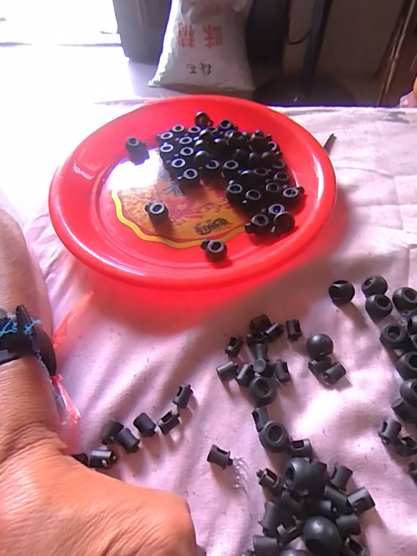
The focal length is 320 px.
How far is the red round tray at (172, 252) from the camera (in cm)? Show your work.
Endpoints: (49, 192), (336, 192)
Actual size ≈ 27.8 cm
Apparent size = 336 - 49 = 287 px
Depth = focal length × actual size / apparent size = 320 × 27.8 / 287 = 31.0 cm
